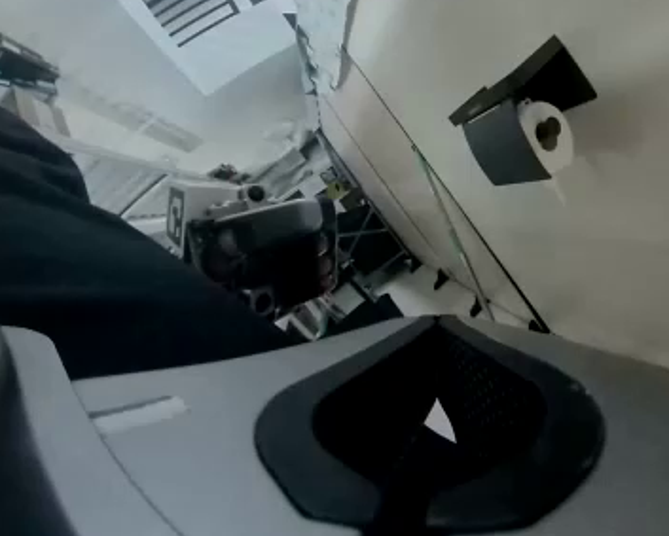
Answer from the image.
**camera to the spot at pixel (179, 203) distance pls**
Estimated at 25.4 centimetres.

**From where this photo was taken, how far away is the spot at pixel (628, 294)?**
About 39.3 centimetres.

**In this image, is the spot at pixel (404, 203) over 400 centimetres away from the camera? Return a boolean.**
False

